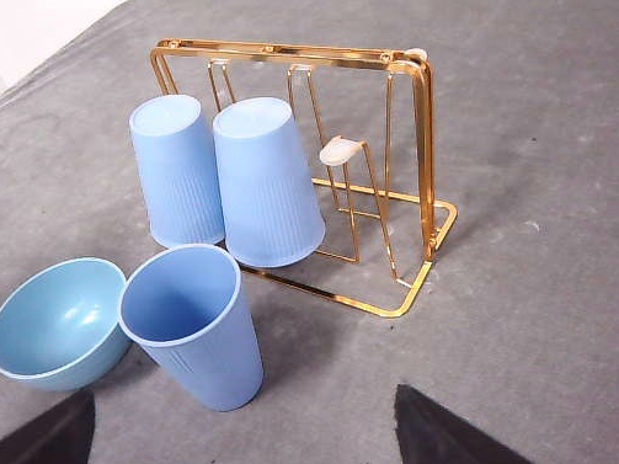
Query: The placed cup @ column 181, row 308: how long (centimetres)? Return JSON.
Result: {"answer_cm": 11.6}
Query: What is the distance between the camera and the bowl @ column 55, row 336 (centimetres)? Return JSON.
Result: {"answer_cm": 48.9}
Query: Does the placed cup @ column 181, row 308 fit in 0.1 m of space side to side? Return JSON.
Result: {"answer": true}
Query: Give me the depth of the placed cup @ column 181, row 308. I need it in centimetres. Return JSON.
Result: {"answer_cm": 40.1}
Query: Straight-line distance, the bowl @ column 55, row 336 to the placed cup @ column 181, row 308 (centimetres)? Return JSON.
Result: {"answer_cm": 15.1}
